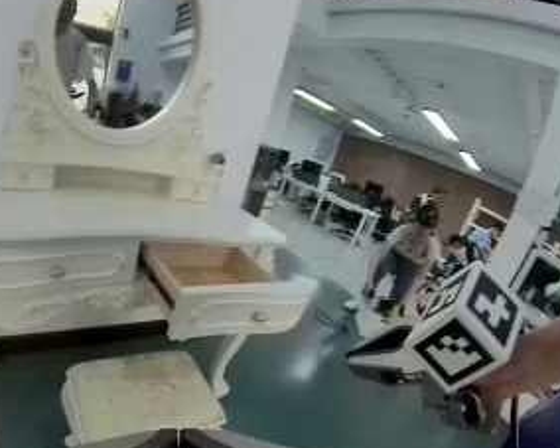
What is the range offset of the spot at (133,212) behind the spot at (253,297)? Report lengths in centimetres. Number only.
10.0

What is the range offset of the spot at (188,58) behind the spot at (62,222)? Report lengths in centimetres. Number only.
46.4

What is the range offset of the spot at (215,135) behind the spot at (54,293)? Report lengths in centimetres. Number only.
62.5

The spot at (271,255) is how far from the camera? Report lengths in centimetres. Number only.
98.6

